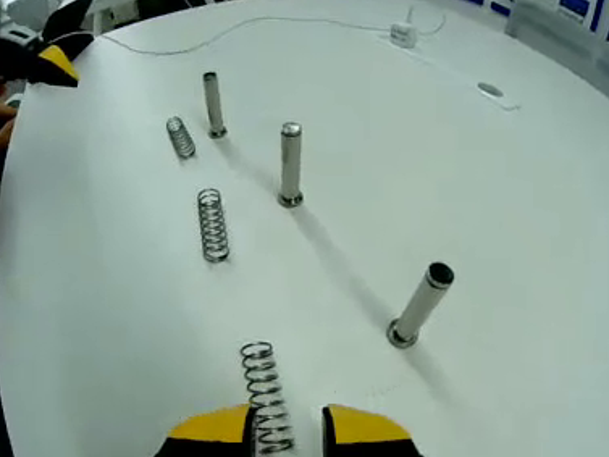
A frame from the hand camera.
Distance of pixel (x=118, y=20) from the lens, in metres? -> 2.820
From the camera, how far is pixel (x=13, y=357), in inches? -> 5.4
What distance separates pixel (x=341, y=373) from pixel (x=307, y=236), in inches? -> 3.4
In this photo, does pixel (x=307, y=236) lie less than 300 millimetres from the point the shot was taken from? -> yes
